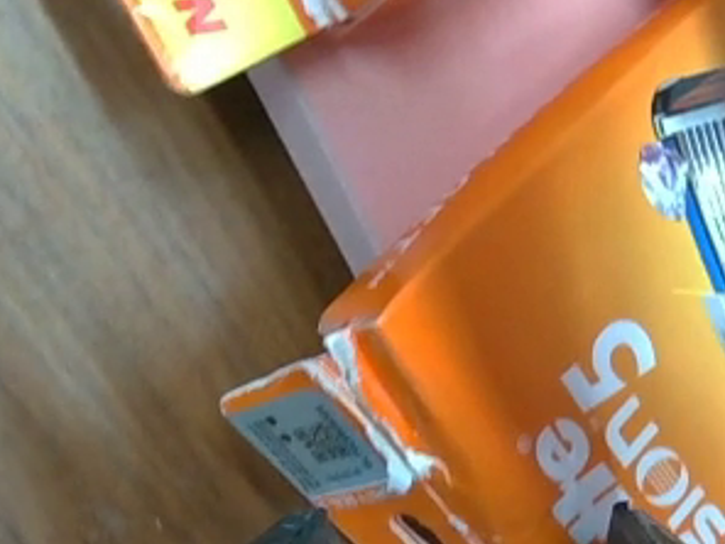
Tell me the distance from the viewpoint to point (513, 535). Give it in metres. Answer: 0.131 m from the camera.
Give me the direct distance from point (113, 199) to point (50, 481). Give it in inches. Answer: About 1.9 in apart.
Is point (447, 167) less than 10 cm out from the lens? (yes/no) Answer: No
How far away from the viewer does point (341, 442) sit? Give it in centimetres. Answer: Roughly 13.5 cm from the viewpoint.
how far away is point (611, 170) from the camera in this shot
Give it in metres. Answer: 0.143 m.
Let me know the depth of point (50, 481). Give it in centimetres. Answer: Roughly 16.2 cm.
